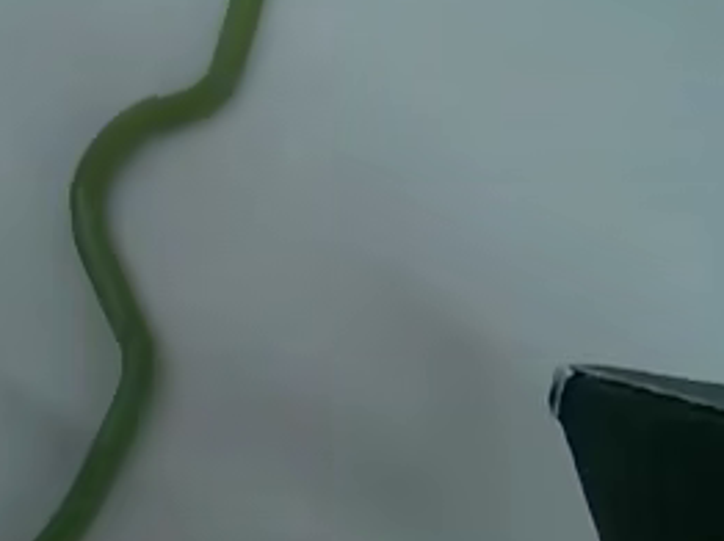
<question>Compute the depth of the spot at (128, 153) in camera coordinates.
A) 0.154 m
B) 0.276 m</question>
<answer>A</answer>
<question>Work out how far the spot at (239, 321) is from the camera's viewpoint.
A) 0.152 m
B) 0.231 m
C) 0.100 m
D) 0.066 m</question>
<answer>A</answer>
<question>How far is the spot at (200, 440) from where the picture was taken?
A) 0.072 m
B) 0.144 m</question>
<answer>B</answer>
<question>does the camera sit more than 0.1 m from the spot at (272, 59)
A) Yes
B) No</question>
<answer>A</answer>
